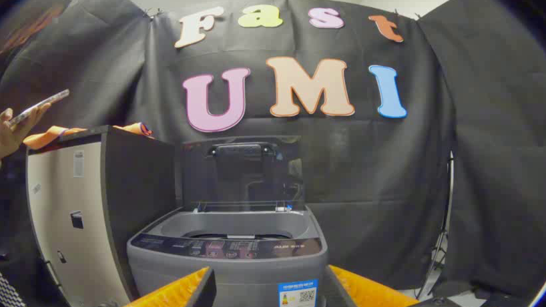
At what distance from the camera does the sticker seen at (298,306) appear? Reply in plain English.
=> The distance from the camera to the sticker seen at (298,306) is 10.1 inches.
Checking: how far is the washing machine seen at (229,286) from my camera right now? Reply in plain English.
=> The washing machine seen at (229,286) is at a depth of 10.0 inches.
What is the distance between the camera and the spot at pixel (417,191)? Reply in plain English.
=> Looking through the camera, the spot at pixel (417,191) is about 30.8 inches away.
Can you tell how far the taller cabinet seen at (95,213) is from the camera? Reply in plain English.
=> The camera sees the taller cabinet seen at (95,213) at a depth of 11.7 inches.
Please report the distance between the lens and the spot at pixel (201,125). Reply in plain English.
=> Seen from the camera, the spot at pixel (201,125) lies at a depth of 32.2 inches.
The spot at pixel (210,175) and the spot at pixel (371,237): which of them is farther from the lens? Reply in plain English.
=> Of the pair the spot at pixel (210,175) and the spot at pixel (371,237), the one farther out is the spot at pixel (371,237).
